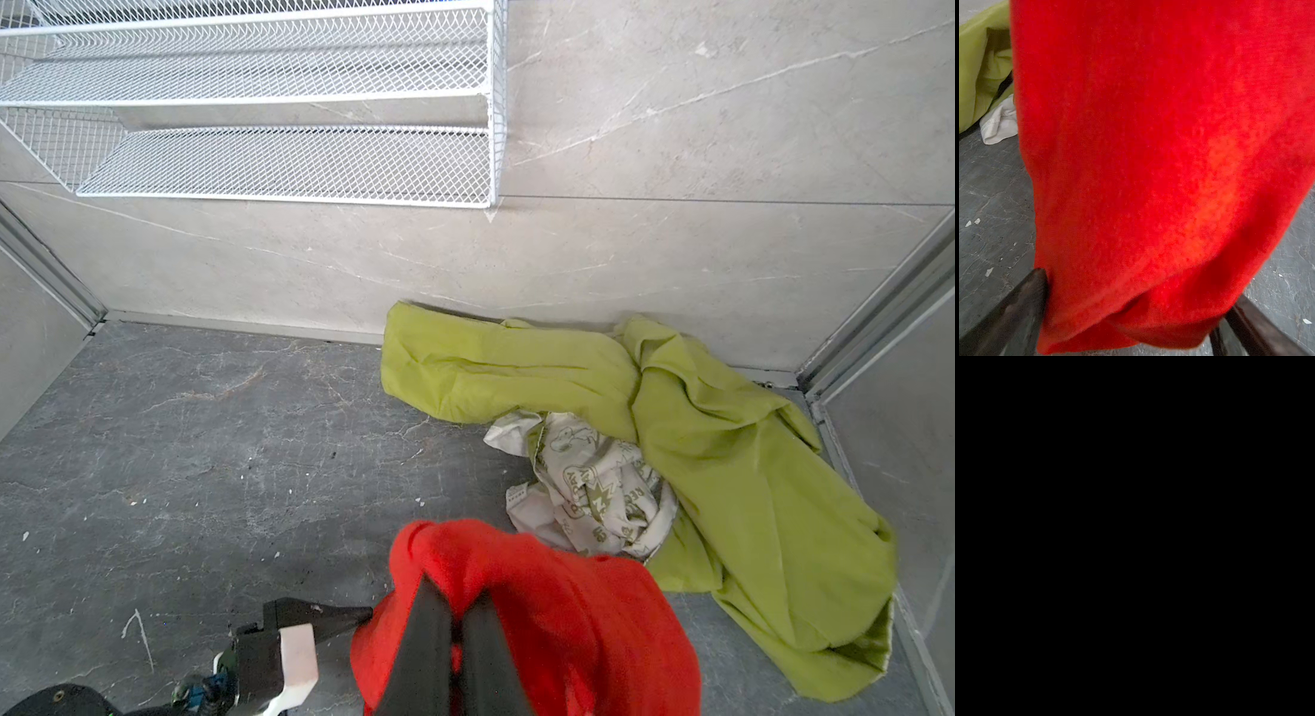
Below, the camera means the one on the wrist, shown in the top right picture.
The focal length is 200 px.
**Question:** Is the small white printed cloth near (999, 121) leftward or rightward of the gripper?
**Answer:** left

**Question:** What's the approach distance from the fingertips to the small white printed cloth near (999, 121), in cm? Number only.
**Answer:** 21.4

